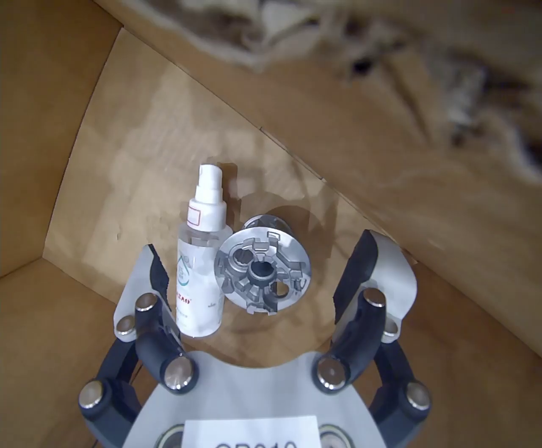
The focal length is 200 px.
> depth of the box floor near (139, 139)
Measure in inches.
6.1 in or so.
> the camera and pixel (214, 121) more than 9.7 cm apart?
yes
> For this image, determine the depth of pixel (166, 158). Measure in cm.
It's roughly 15.9 cm from the lens.
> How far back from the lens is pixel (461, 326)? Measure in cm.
Approximately 12.0 cm.
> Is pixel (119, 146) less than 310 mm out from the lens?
yes
